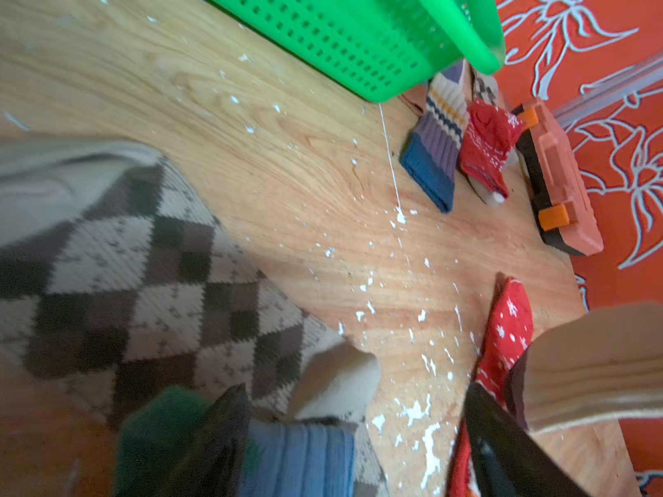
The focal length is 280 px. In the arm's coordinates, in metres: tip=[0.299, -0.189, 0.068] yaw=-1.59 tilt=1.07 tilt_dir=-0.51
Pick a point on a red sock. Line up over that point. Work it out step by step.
Red sock: at (509, 332)
Spot straight below the gripper: (286, 392)
Error right in the picture ≈ 0.240 m
Error up in the picture ≈ 0.044 m
Picture right, in the arm's axes = (cos(yaw), sin(yaw)) = (cos(-1.59), sin(-1.59)) = (-0.019, -1.000)
Picture up, in the arm's axes = (-sin(yaw), cos(yaw)) = (1.000, -0.019)
Move = error right · picture right + error up · picture up = 0.240 · (-0.019, -1.000) + 0.044 · (1.000, -0.019) = (0.039, -0.241) m
New position = tip + move = (0.299, -0.189) + (0.039, -0.241) = (0.338, -0.430) m
Length of the move = √(0.039² + (-0.241)²) = 0.244 m
Lined up to begin with (within 0.02 m)? 0.244 ≥ 0.02, so no
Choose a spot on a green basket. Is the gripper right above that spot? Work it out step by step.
Green basket: at (382, 45)
Spot straight below the gripper: (286, 392)
Error right in the picture ≈ 0.019 m
Error up in the picture ≈ 0.186 m
Picture right, in the arm's axes = (cos(yaw), sin(yaw)) = (cos(-1.59), sin(-1.59)) = (-0.019, -1.000)
Picture up, in the arm's axes = (-sin(yaw), cos(yaw)) = (1.000, -0.019)
Move = error right · picture right + error up · picture up = 0.019 · (-0.019, -1.000) + 0.186 · (1.000, -0.019) = (0.186, -0.023) m
New position = tip + move = (0.299, -0.189) + (0.186, -0.023) = (0.485, -0.212) m
Length of the move = √(0.186² + (-0.023)²) = 0.187 m
Lined up (within 0.02 m)? 0.187 ≥ 0.02, so no
